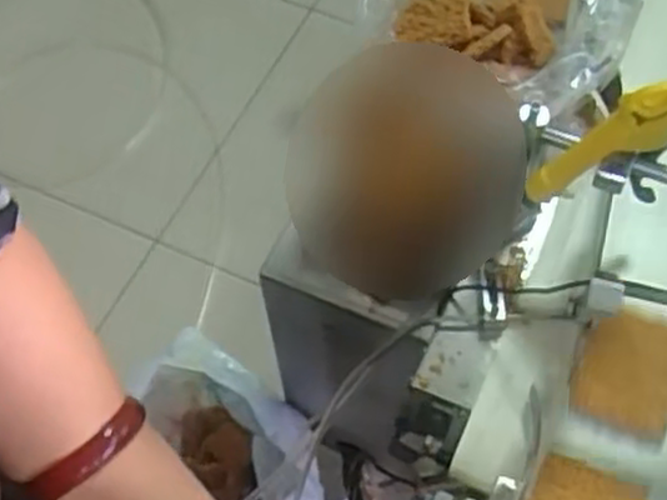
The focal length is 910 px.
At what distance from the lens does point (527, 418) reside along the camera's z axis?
24.81 inches

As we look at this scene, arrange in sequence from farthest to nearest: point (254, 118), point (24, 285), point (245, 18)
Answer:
point (245, 18), point (254, 118), point (24, 285)

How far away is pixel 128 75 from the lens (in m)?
1.683

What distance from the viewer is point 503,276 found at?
0.686 meters

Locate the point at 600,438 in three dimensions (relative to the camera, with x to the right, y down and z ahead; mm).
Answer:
(182, 129, 627)

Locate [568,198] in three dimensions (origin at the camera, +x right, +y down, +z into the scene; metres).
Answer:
(0.187, -0.041, 0.724)

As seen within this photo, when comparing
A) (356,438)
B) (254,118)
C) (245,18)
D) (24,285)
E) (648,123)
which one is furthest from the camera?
(245,18)

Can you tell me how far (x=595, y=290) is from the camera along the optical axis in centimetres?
55.2

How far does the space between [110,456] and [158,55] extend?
1.327 m

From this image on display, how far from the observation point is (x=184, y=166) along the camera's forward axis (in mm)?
1744

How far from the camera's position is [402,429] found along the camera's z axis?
3.046 ft

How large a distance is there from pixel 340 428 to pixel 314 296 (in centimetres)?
27.2

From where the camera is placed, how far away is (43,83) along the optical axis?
1790 millimetres

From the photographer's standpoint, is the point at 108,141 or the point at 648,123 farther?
the point at 108,141

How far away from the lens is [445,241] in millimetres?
830

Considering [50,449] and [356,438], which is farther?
[356,438]

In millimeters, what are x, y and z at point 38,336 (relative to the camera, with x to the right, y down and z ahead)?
(-136, 40, 415)

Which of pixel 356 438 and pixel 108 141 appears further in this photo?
pixel 108 141

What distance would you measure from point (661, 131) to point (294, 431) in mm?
578

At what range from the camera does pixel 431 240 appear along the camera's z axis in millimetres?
851

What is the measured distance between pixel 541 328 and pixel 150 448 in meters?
0.326

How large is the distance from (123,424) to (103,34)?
1.344 m

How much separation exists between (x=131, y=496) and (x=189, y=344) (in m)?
0.621
